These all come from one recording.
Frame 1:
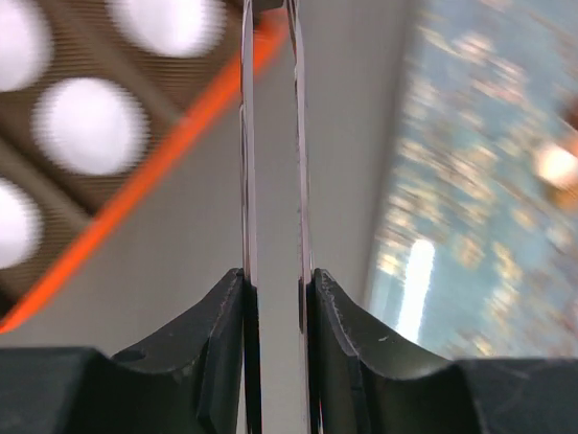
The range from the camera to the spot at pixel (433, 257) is 37.3 cm.
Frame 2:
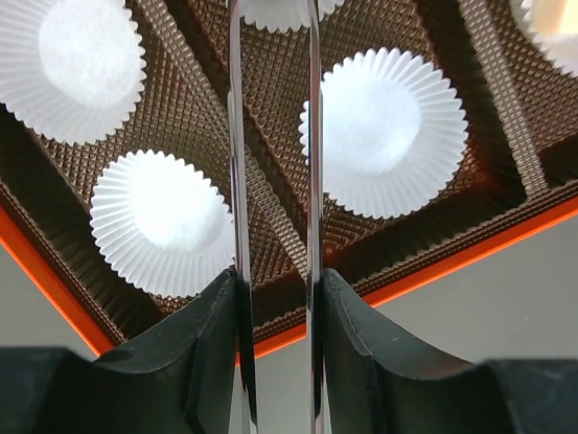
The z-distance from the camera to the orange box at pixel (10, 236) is 17.3 cm.
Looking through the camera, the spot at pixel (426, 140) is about 18.1 cm away.
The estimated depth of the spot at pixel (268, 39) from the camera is 18.5 cm.
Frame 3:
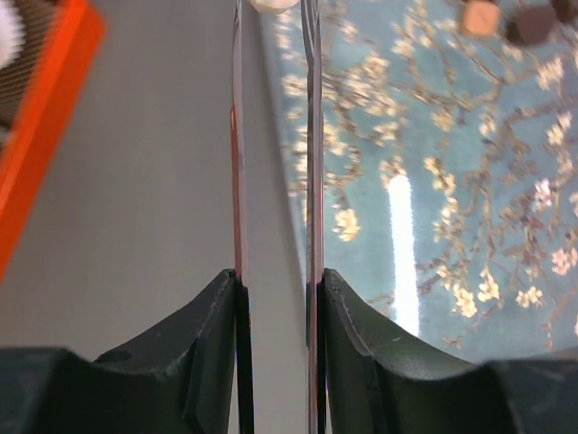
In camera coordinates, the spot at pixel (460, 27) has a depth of 32.9 cm.
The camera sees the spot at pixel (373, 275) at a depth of 34.1 cm.
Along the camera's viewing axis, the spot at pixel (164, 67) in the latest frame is 30.8 cm out.
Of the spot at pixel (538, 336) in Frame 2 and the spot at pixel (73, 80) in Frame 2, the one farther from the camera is the spot at pixel (538, 336) in Frame 2.
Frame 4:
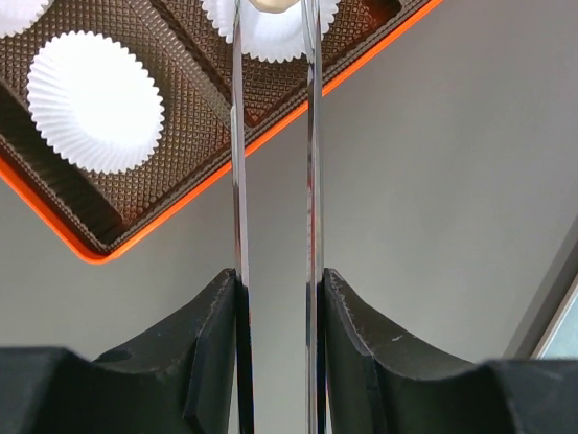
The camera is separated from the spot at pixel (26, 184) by 20.6 cm.
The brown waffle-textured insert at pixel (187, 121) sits 24.2 cm from the camera.
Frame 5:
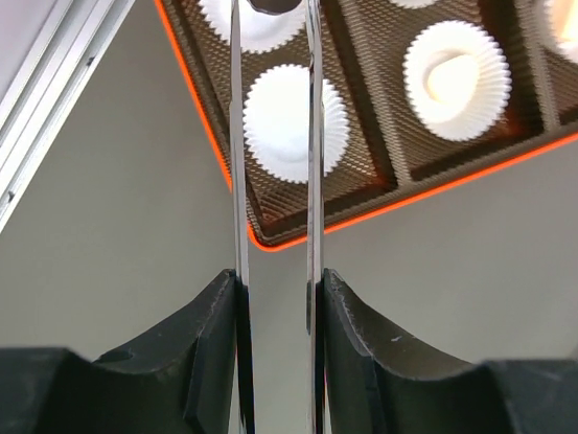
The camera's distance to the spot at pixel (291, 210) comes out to 30.2 cm.
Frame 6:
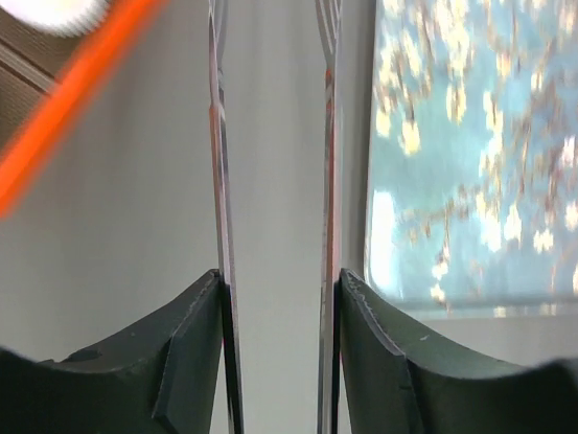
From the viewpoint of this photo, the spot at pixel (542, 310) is 42.2 cm away.
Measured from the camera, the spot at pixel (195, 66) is 32.0 cm away.
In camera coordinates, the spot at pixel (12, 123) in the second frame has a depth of 19.4 cm.
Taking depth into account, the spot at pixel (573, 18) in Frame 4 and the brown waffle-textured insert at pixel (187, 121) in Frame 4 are 23.7 cm apart.
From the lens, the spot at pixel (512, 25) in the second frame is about 17.7 cm away.
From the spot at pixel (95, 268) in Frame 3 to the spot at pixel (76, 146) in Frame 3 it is 9.5 cm.
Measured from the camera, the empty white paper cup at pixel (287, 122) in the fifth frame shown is 27.2 cm away.
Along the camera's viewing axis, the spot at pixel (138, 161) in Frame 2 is 18.6 cm out.
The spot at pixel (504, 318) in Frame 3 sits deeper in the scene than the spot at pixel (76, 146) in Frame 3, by 5.6 cm.
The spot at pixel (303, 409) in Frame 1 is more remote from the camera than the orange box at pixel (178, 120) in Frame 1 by 7.7 cm.
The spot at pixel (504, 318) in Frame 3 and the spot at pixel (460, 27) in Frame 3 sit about 24.8 cm from each other.
